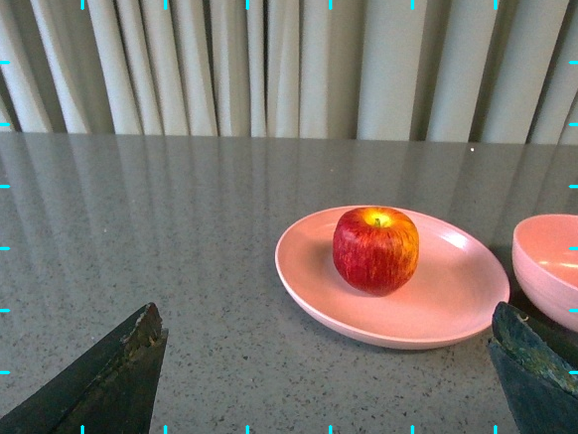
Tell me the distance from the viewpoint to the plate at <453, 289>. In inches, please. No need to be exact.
That's 13 inches.

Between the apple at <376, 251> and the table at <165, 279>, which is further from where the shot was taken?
The table lies farther out.

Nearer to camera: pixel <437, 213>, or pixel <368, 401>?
Pixel <368, 401>.

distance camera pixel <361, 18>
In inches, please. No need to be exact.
Estimated at 26 inches.

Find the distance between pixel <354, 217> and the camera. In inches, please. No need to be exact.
It's 13 inches away.

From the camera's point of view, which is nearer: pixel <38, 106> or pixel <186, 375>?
Pixel <186, 375> is nearer.

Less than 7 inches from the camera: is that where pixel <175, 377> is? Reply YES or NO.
NO

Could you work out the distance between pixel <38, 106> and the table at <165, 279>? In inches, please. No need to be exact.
About 22 inches, straight-line.

